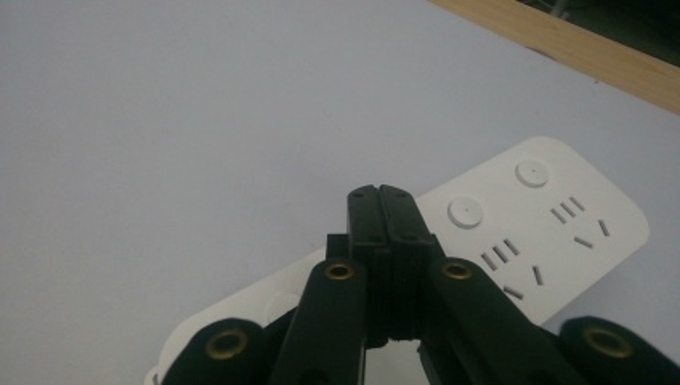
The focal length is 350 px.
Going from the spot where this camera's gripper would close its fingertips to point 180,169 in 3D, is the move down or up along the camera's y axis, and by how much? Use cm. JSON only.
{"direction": "up", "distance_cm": 1.9}

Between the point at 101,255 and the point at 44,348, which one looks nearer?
the point at 44,348

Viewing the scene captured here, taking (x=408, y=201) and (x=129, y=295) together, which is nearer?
(x=408, y=201)

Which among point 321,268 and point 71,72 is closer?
point 321,268

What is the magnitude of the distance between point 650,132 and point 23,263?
0.361 metres

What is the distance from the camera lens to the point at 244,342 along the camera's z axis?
0.057m

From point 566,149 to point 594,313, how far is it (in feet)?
0.257

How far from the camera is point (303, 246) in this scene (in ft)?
0.558

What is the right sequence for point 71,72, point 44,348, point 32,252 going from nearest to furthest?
1. point 44,348
2. point 32,252
3. point 71,72

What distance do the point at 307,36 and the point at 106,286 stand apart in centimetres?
20.4

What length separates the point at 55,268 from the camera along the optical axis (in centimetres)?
16.0

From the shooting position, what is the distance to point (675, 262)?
17.8 cm

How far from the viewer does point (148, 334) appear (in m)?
0.147

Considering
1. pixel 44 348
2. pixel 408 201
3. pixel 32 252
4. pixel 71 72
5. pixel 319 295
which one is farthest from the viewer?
pixel 71 72

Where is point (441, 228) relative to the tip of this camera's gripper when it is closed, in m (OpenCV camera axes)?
(0.033, 0.009, 0.031)

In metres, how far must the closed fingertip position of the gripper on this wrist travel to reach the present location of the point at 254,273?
0.076

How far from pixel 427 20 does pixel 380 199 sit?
0.231 meters

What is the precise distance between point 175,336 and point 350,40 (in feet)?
0.727

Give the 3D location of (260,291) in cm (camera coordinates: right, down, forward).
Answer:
(-2.9, 3.6, 12.7)

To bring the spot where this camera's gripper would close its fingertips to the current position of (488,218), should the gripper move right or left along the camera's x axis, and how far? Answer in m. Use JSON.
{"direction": "right", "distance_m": 0.054}

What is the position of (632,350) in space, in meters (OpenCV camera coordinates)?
(0.044, 0.024, 0.052)

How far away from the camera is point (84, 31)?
9.87 inches

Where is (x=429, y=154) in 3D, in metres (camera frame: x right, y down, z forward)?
(0.052, -0.022, 0.204)

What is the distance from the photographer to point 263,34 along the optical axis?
10.07 inches

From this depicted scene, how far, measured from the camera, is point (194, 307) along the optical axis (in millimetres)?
153

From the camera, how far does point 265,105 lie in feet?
0.718

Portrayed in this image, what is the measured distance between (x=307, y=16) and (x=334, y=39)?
0.114 feet
